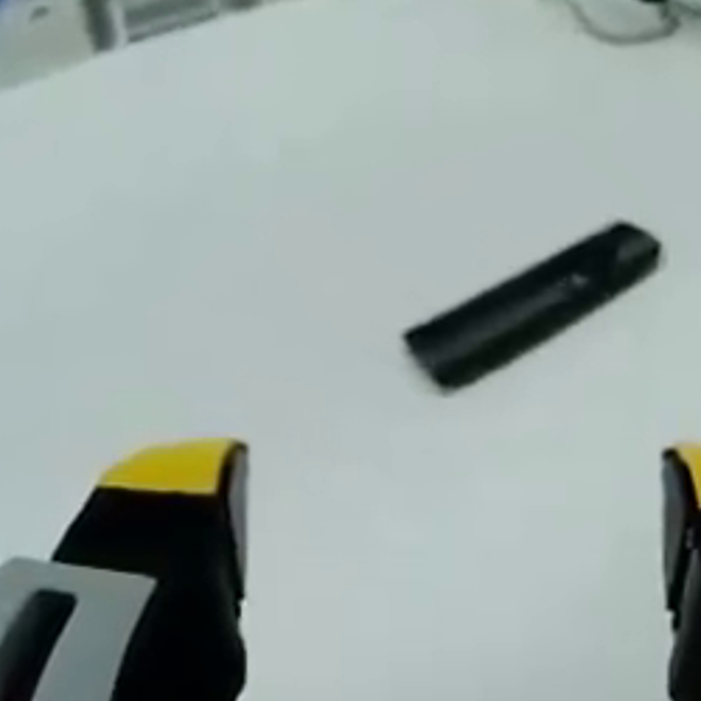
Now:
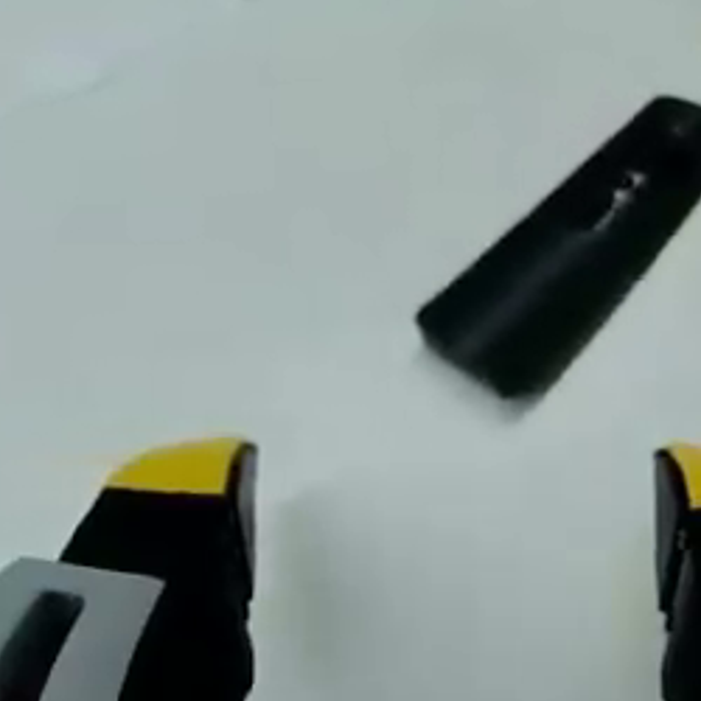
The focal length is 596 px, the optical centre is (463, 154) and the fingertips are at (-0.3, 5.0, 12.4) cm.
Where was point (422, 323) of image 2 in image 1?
[408, 341]
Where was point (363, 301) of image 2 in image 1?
[366, 333]
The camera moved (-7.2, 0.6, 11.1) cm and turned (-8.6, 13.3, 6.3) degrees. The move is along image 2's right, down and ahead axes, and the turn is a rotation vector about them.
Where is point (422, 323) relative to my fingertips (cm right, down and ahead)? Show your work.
In image 1: (408, 341)
Lens distortion: small
With the camera's turn undone = (408, 341) rotated by (8.6, -13.3, -6.3) degrees = (284, 265)
Disparity in x = 284 - 422 = -138 px
Pixels from centre = 284 - 463 = -179 px
Depth = (focal length × move right - pixels from centre × move ahead) / disparity = (596 × (-7.2) - (-179) × 11.1) / (-138) = (-4291.2 - (-1986.9)) / (-138) = -2304.3 / (-138) = 16.7 cm
Right of the camera ≈ -1.2 cm
Down from the camera ≈ 4.9 cm
From the fingertips = (right, down, depth) - fingertips = (-1.2, 4.9, 16.7) - (-0.3, 5.0, 12.4) = (-0.9, -0.1, 4.3) cm
Is that point where the fingertips would close? no
